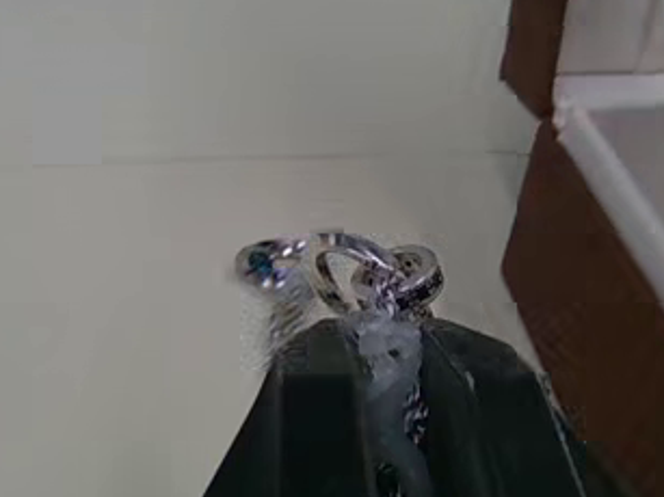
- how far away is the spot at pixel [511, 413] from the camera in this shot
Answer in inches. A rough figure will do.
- 3 inches
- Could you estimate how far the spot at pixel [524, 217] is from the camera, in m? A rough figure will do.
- 0.23 meters
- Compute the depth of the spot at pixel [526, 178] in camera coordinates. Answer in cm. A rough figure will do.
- 23 centimeters
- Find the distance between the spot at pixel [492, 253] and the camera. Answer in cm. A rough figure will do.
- 26 centimeters
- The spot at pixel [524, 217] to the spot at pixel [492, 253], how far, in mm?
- 30 millimeters
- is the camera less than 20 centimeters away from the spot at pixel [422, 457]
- Yes
